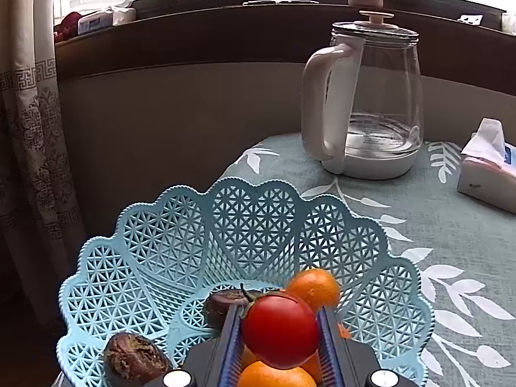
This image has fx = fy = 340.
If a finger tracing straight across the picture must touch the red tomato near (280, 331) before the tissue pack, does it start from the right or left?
Left
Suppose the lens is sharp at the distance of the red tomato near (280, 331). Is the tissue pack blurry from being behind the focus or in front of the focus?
Behind the focus
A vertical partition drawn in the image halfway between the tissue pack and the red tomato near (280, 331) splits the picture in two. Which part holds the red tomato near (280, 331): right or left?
Left
